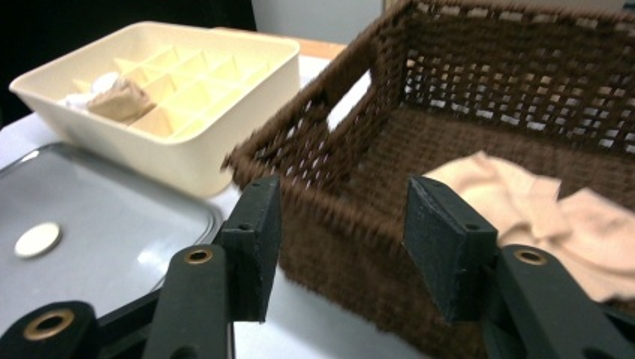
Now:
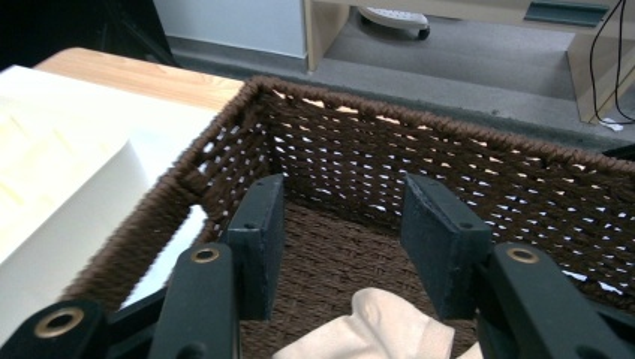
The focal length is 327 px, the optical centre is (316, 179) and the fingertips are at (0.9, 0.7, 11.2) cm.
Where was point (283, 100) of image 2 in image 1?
[426, 12]
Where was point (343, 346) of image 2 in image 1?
[470, 173]
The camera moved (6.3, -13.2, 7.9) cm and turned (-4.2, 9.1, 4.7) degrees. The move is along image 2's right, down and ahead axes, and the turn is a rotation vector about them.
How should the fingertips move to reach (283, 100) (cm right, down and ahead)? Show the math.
In image 1: (426, 12)
Lens distortion: small
Corrected for the turn = (426, 12) rotated by (4.2, -9.1, -4.7) degrees = (359, -19)
Disparity in y = -19 - 100 = -119 px
Pixels from centre = -19 - 179 = -198 px
Depth = (focal length * move down - pixels from centre * move ahead) / disparity = (327 * (-13.2) - (-198) * 7.9) / (-119) = (-4316.4 - (-1564.2)) / (-119) = -2752.2 / (-119) = 23.1 cm
Right of the camera = (x - centre x) * depth / focal length = (283 - 316) * 23.1 / 327 = -2.3 cm
Down from the camera = (y - centre y) * depth / focal length = (100 - 179) * 23.1 / 327 = -5.6 cm
Offset = (right, down, depth) - fingertips = (-2.3, -5.6, 23.1) - (0.9, 0.7, 11.2) = (-3.2, -6.3, 11.9) cm
Between the fingers? no
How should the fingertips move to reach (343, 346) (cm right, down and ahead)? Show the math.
In image 1: (470, 173)
Lens distortion: small
Corrected for the turn = (470, 173) rotated by (4.2, -9.1, -4.7) degrees = (409, 140)
Disparity in y = 140 - 346 = -206 px
Pixels from centre = 140 - 179 = -39 px
Depth = (focal length * move down - pixels from centre * move ahead) / disparity = (327 * (-13.2) - (-39) * 7.9) / (-206) = (-4316.4 - (-308.1)) / (-206) = -4008.3 / (-206) = 19.5 cm
Right of the camera = (x - centre x) * depth / focal length = (343 - 316) * 19.5 / 327 = 1.6 cm
Down from the camera = (y - centre y) * depth / focal length = (346 - 179) * 19.5 / 327 = 10.0 cm
Offset = (right, down, depth) - fingertips = (1.6, 10.0, 19.5) - (0.9, 0.7, 11.2) = (0.7, 9.3, 8.3) cm
Between the fingers? no
